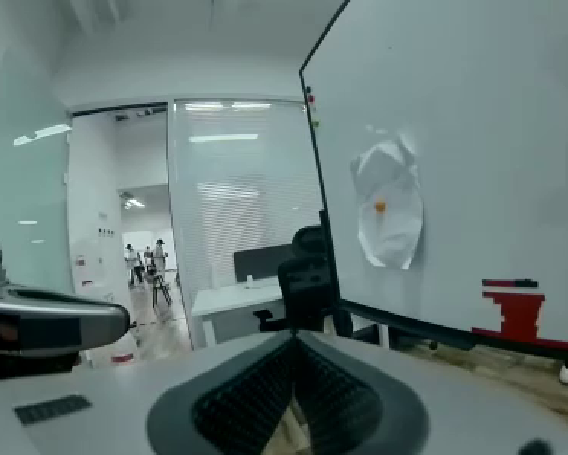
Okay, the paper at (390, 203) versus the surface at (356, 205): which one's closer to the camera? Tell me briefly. The paper at (390, 203), it seems.
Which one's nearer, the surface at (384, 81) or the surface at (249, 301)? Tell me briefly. The surface at (384, 81) is nearer the lens.
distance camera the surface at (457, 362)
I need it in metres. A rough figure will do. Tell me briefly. It's about 1.3 metres away.
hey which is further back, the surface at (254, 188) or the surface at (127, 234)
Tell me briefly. That would be the surface at (127, 234).
